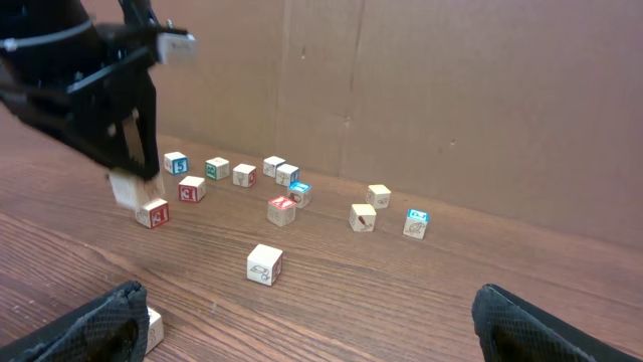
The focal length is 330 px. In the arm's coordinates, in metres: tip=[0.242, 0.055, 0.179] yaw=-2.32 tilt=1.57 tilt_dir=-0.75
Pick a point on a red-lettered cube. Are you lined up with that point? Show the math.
Red-lettered cube: pixel (193, 184)
Spot straight below the gripper: below the picture
Gap right in the picture ~ -0.174 m
Gap up in the picture ~ 0.374 m
Picture right, in the arm's axes = (cos(yaw), sin(yaw)) = (cos(-2.32), sin(-2.32)) = (-0.681, -0.732)
Picture up, in the arm's axes = (-sin(yaw), cos(yaw)) = (0.732, -0.681)
Move = gap right * picture right + gap up * picture up = -0.174 * (-0.681, -0.732) + 0.374 * (0.732, -0.681) = (0.392, -0.127) m
New position = tip + move = (0.242, 0.055) + (0.392, -0.127) = (0.634, -0.072) m
Length of the move = sqrt(0.392**2 + (-0.127)**2) = 0.412 m
Lined up (within 0.02 m)? 0.412 >= 0.02, so no
